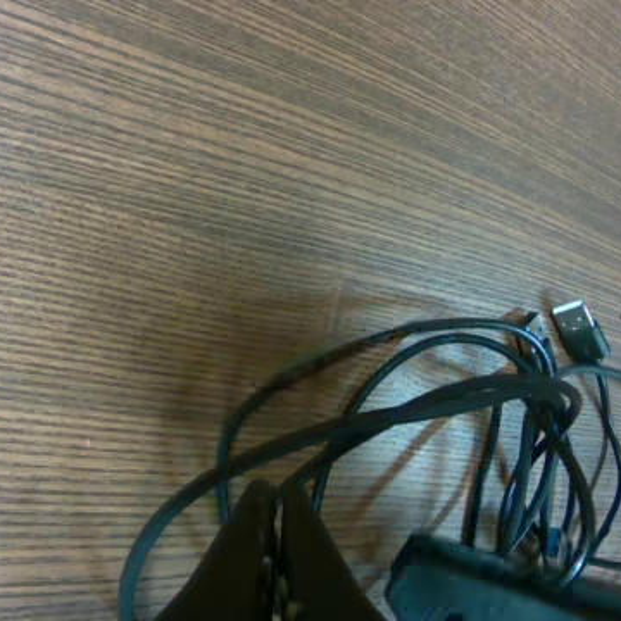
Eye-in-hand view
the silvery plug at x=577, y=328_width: 0.017 m.
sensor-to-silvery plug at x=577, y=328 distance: 0.233 m.
